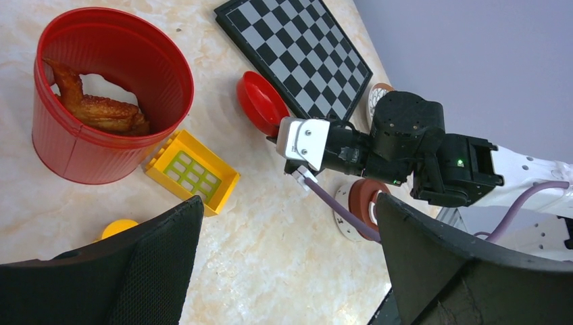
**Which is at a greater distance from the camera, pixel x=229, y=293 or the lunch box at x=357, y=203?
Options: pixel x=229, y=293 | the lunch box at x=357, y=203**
the lunch box at x=357, y=203

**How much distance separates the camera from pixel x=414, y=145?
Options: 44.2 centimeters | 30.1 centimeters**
30.1 centimeters

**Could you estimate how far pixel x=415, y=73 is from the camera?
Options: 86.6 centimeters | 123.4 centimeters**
86.6 centimeters

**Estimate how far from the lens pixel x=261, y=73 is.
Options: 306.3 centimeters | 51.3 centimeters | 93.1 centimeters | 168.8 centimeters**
51.3 centimeters

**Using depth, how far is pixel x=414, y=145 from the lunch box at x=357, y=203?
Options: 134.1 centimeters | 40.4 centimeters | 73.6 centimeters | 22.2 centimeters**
22.2 centimeters

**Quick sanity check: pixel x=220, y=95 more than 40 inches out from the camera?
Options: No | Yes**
No

